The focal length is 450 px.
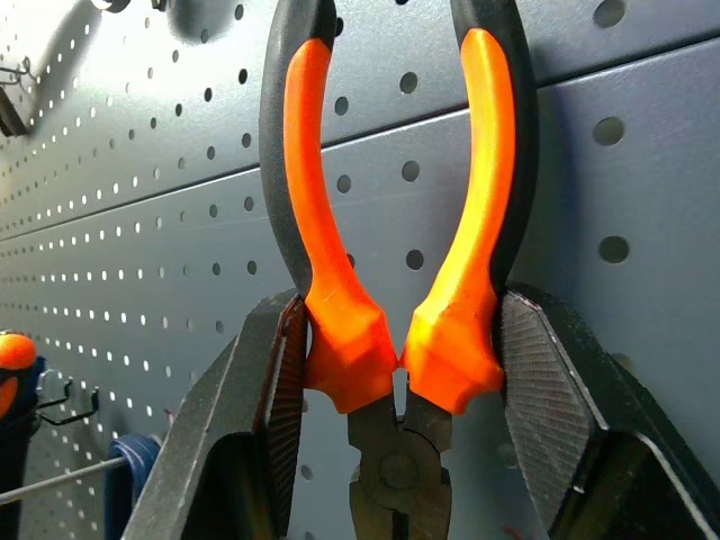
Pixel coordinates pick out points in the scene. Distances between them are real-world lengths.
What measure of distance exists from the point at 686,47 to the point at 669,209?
0.031 meters

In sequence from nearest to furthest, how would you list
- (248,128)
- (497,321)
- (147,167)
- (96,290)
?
(497,321) < (248,128) < (147,167) < (96,290)

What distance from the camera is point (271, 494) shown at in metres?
0.065

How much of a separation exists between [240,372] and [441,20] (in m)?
0.102

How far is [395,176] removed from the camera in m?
0.129

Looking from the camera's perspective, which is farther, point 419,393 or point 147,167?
point 147,167

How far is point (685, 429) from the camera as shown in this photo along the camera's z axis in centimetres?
8.8

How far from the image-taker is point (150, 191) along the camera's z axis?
22.0cm

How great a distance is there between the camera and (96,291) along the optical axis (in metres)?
0.276

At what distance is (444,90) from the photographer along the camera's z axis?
0.116 m

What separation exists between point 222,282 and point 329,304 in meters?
0.114

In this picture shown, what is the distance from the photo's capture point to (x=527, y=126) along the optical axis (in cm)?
8.5

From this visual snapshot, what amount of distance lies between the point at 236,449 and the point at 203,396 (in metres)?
0.010

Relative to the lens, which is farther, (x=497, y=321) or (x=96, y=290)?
(x=96, y=290)

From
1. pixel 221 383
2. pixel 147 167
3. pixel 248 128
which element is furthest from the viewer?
pixel 147 167

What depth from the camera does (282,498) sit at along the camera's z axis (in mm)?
70

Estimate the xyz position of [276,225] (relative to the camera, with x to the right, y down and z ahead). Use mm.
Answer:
(-15, -8, 85)

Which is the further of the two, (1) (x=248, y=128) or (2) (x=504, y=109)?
(1) (x=248, y=128)

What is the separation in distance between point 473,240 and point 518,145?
0.020 m

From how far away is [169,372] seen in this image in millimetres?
223

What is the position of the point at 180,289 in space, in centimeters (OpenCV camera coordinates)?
(-8.1, 1.0, 20.9)

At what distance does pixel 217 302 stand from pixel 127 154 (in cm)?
10.8

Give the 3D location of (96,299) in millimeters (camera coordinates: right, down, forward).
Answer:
(-161, 20, 277)
